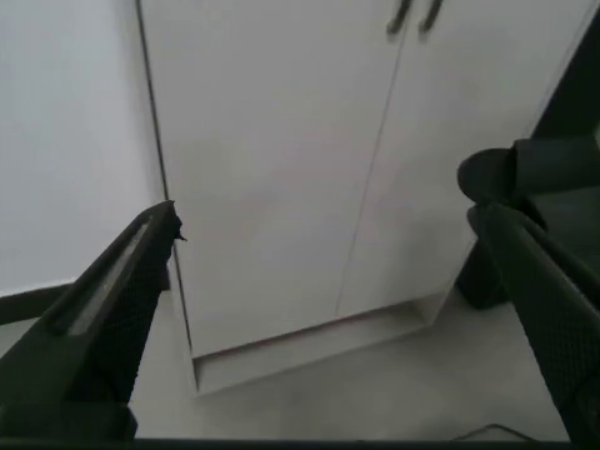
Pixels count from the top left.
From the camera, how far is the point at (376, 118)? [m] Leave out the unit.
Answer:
0.417
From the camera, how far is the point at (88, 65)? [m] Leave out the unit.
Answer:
0.507
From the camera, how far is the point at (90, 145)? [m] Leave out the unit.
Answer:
0.564
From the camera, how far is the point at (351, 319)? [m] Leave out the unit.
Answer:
0.791
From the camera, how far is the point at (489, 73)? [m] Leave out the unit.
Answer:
0.441
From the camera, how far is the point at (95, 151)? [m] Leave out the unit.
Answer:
0.571
